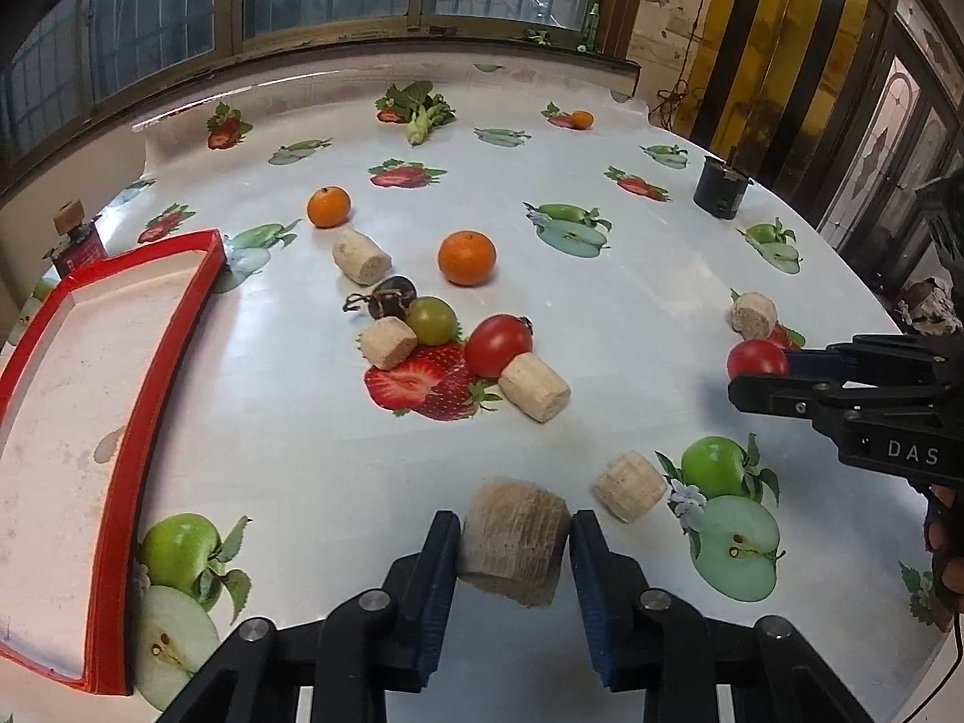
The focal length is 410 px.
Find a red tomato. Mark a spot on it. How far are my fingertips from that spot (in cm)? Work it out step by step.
Where the fingertips would meet: at (512, 524), depth ≈ 13.1 cm
Red tomato: at (499, 339), depth ≈ 19.2 cm
Ahead = object depth − fingertip depth = 19.2 − 13.1 = 6.1 cm
Right of the fingertips ≈ -0.6 cm
Down from the fingertips ≈ -7.1 cm
Straight-line distance = √(ahead² + right² + down²) = √(6.1² + (-0.6)² + (-7.1)²) = 9.4 cm
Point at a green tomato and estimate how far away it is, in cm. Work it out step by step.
Position in the image: (432, 318)
Edge pixels: (418, 297), (446, 342)
Span in the image = √((446 − 418)² + (342 − 297)²) = 53 px
Actual span ≈ 2.8 cm
Depth = focal length × actual span ÷ span in the image = 410 × 2.8 ÷ 53 = 21.7 cm
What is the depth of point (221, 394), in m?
0.180
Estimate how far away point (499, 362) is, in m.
0.193
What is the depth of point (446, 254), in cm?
23.4
